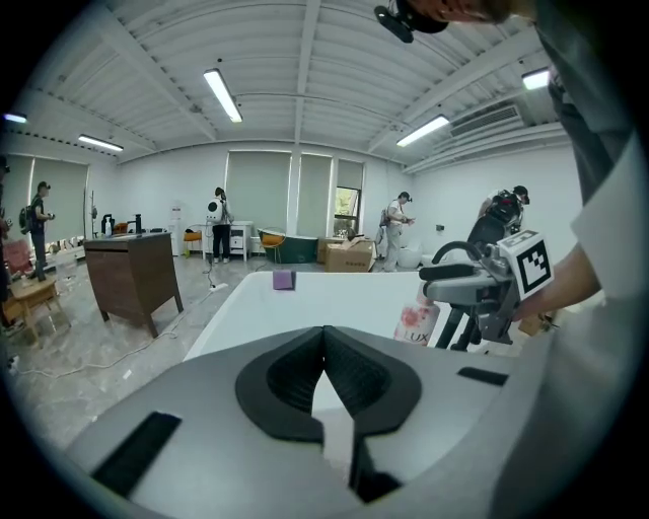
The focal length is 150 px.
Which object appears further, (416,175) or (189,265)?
(416,175)

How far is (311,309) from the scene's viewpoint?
0.794m

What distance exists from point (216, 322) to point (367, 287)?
766 mm

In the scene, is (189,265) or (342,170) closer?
(189,265)

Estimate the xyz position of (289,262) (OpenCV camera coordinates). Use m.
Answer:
(-0.681, 0.097, 2.935)

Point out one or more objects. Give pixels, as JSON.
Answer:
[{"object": "bottle", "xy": [416, 323]}]

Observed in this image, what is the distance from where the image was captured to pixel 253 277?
755 mm

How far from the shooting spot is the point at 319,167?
10.823 ft

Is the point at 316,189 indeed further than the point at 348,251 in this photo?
Yes

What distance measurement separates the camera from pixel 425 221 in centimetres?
334.9

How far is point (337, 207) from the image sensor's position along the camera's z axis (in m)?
3.669

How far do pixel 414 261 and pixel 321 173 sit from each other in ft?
9.579

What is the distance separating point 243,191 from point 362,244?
281.7 centimetres

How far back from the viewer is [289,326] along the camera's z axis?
751 millimetres

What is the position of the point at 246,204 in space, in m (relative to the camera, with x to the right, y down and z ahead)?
(-1.753, -1.199, 3.144)

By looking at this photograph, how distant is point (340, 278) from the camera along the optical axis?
894 millimetres

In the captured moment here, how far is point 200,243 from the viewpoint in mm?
2832

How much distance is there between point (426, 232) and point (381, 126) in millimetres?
2581
